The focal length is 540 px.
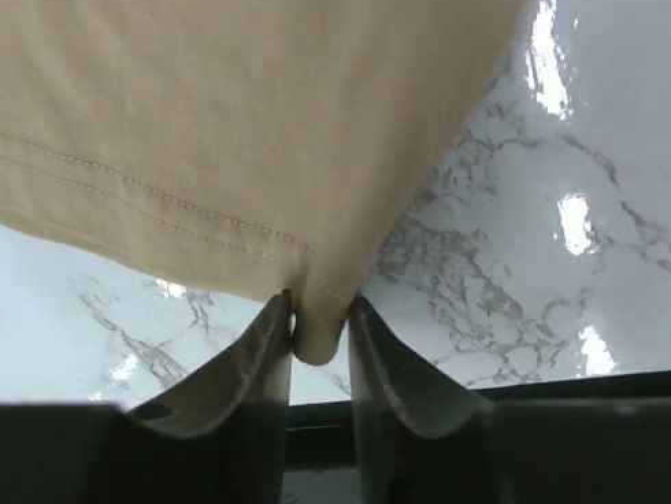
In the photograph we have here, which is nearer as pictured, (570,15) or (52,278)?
(570,15)

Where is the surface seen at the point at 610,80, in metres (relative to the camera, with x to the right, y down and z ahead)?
(0.058, -0.037, 0.113)

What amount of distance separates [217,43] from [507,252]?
88 mm

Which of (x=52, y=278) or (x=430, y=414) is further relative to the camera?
(x=52, y=278)

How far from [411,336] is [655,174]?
0.07m

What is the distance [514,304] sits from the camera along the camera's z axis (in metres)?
0.14

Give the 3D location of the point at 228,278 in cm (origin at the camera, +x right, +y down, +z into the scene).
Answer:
(-3.1, 0.8, 15.6)

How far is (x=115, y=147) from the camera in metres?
0.14

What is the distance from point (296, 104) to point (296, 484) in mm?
135

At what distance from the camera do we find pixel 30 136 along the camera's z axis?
0.15 metres

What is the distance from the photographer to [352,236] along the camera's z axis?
140mm

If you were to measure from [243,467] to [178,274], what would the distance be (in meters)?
0.10

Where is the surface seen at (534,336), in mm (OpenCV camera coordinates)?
(54, 23, 147)

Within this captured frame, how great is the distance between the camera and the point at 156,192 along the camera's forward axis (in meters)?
0.15

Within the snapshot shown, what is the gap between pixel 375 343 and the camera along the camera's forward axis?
10.7cm

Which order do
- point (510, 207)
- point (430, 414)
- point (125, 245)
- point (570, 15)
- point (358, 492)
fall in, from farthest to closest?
point (358, 492) > point (125, 245) > point (510, 207) > point (570, 15) > point (430, 414)

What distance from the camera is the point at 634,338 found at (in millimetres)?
141

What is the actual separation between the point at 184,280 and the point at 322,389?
0.06 m

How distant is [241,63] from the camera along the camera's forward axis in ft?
0.41

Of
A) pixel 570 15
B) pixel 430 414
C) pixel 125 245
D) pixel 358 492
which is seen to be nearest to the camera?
pixel 430 414

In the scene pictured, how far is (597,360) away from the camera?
5.76 inches

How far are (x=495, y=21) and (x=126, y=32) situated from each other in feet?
0.28
